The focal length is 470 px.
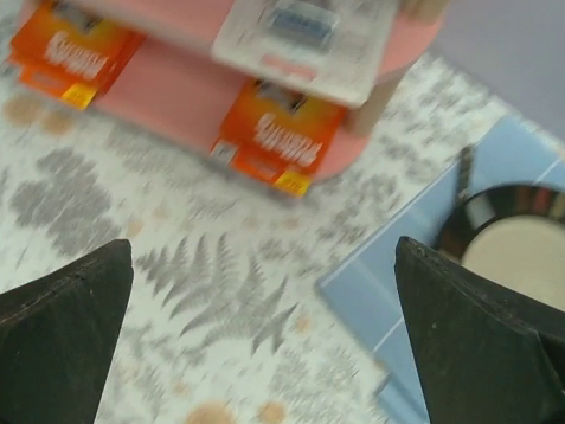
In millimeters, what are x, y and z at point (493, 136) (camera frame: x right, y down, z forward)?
(235, -84, 520)

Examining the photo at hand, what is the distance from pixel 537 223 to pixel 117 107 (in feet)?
1.428

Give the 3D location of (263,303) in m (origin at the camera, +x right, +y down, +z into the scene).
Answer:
(-0.018, 0.085, 0.436)

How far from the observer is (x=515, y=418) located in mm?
80

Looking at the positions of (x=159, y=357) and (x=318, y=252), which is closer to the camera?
(x=159, y=357)

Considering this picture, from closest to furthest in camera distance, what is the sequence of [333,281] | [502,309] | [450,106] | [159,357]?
[502,309]
[159,357]
[333,281]
[450,106]

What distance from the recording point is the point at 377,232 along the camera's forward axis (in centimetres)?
47.0

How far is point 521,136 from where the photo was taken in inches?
20.62

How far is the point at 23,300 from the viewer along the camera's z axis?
0.303ft

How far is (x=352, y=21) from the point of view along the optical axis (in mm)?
301

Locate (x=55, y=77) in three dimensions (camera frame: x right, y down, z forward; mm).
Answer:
(-221, -130, 437)

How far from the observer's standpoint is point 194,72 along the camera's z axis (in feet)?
1.549

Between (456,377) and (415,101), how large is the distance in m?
0.464

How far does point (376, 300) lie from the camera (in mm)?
446

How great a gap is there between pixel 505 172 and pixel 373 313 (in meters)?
0.217

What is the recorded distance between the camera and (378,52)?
0.297 m

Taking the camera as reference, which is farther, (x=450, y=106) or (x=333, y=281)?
(x=450, y=106)

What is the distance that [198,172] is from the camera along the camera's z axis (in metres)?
0.470

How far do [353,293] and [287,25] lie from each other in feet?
0.840

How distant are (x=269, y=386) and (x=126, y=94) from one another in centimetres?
31.0

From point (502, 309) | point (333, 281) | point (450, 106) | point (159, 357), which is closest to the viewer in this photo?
point (502, 309)

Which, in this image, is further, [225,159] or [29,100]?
[29,100]

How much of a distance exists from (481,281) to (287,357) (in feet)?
1.113
